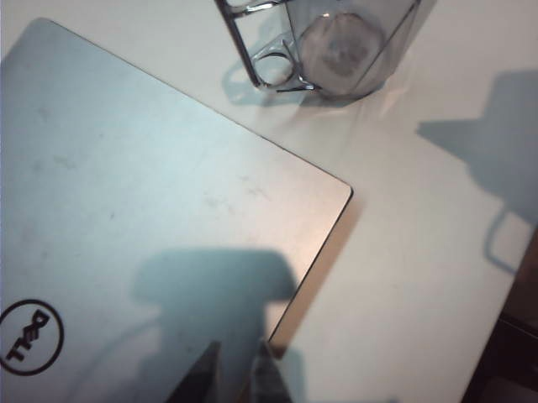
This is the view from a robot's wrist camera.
Is it accurate to tell a viewer of this photo that the round dark logo sits on the left side of the silver laptop?
yes

Shifting the gripper to the camera's left: is that moving closer to the silver laptop?
yes

In a left-right flipped copy of this image, is the gripper to the left or right of the round dark logo?
left

